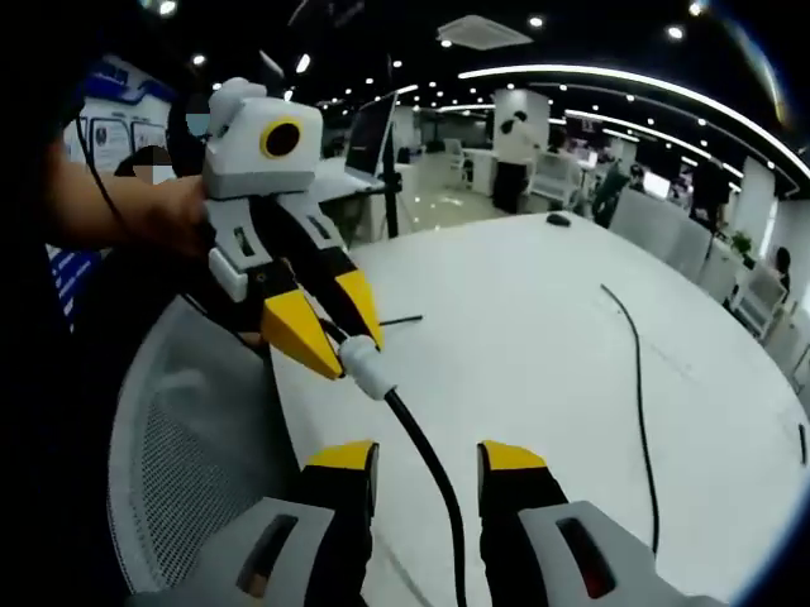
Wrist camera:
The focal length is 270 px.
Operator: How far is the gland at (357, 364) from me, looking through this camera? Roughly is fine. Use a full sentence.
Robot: Looking through the camera, the gland at (357, 364) is about 11 centimetres away.
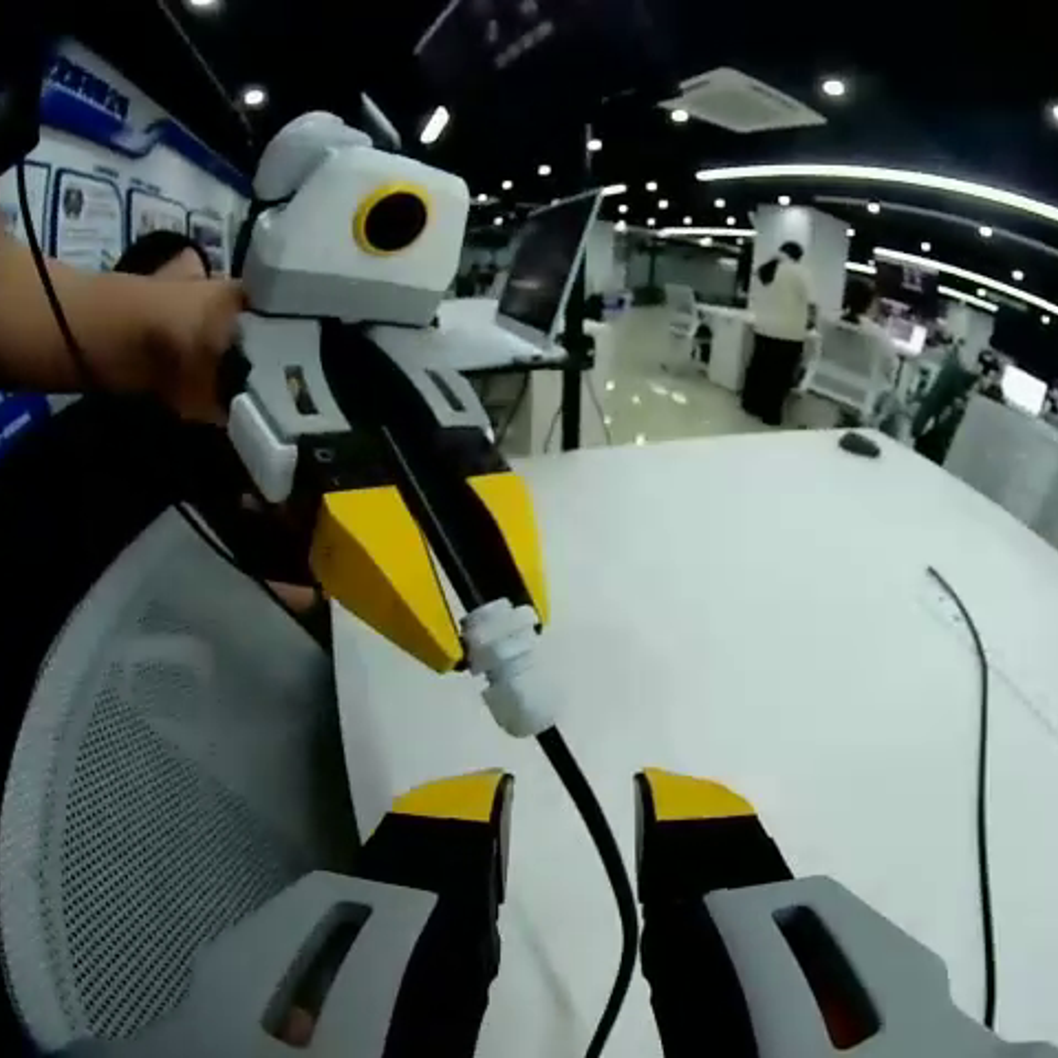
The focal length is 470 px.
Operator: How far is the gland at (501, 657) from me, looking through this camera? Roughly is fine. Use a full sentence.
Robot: Looking through the camera, the gland at (501, 657) is about 10 centimetres away.
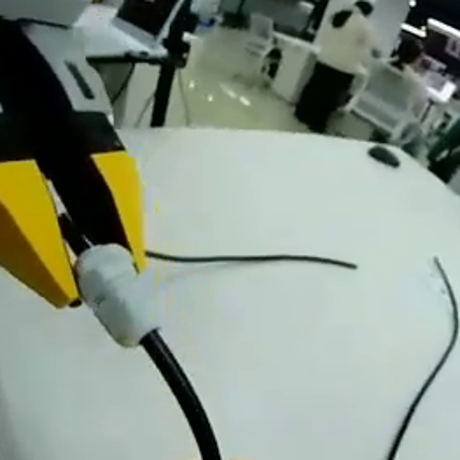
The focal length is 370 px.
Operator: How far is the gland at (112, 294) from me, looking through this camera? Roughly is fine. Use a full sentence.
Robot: Looking through the camera, the gland at (112, 294) is about 11 centimetres away.
